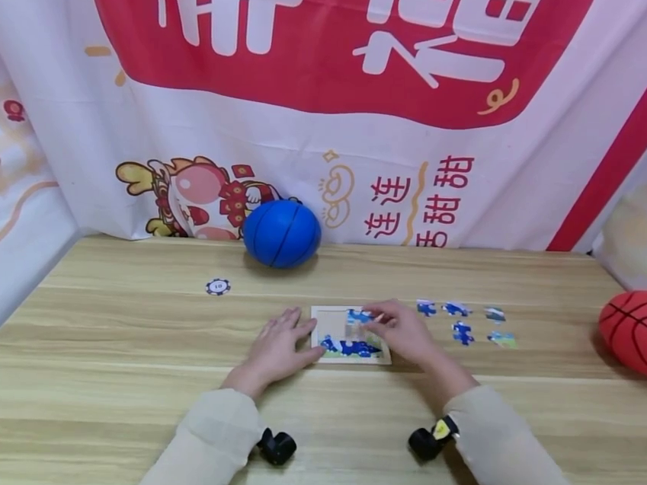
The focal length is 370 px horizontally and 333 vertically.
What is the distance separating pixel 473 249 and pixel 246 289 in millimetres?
460

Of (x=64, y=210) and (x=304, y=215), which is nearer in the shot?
(x=304, y=215)

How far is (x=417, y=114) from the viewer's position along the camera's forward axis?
577mm

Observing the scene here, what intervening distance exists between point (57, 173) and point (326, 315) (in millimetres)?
518

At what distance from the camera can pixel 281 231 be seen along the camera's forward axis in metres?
0.581

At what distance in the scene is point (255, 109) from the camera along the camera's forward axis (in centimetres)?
55.4

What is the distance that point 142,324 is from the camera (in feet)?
1.772

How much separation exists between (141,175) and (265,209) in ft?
0.830

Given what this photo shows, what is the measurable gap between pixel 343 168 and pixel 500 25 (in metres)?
0.304

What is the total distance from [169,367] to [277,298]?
0.191 metres

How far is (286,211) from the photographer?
59.1cm

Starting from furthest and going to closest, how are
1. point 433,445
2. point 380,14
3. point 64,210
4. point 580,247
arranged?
1. point 580,247
2. point 64,210
3. point 380,14
4. point 433,445

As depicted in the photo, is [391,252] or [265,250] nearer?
[265,250]

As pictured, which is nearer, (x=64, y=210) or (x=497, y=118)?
(x=497, y=118)

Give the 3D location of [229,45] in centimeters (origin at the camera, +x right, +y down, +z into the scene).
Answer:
(-12.6, -29.1, 48.1)

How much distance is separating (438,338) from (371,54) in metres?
0.468

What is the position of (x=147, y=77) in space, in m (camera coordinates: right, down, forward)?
(-0.254, -0.265, 0.519)

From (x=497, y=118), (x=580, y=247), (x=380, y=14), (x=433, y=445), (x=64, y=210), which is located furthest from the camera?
(x=580, y=247)

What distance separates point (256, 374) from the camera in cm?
42.6

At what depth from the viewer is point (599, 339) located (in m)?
0.563

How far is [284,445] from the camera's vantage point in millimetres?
388

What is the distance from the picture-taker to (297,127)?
1.886ft

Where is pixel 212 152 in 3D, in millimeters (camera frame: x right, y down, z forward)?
(-186, -167, 608)
